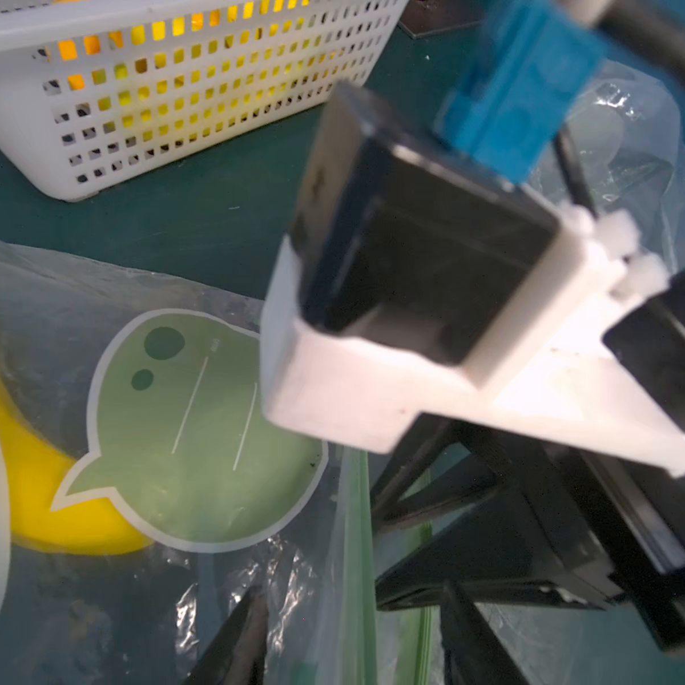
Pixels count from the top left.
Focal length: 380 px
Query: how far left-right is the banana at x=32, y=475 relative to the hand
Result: 119 mm left, more or less.
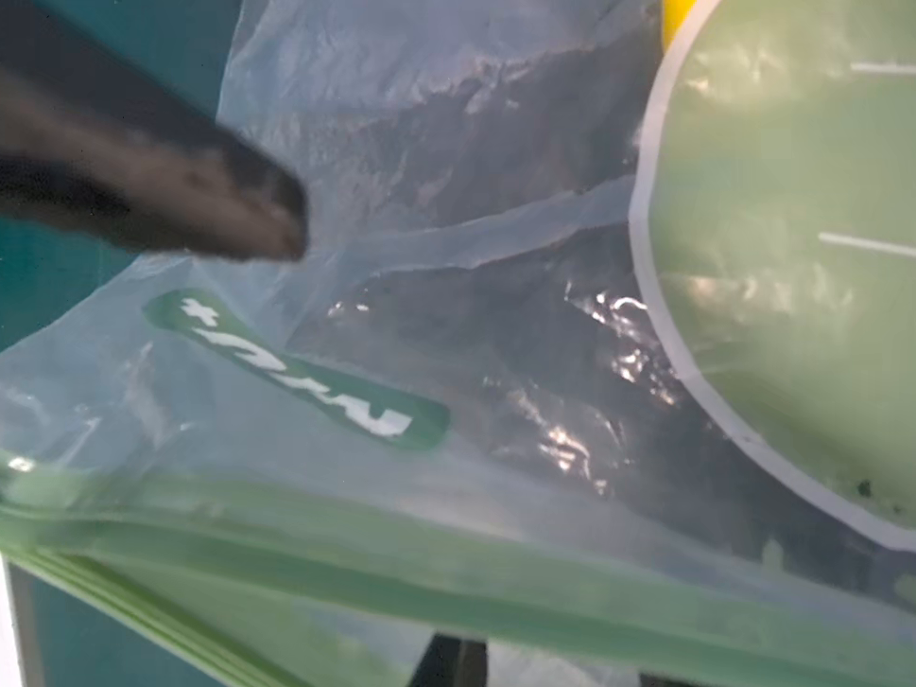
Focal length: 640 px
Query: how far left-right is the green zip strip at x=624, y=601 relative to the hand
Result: 11 mm right, more or less.
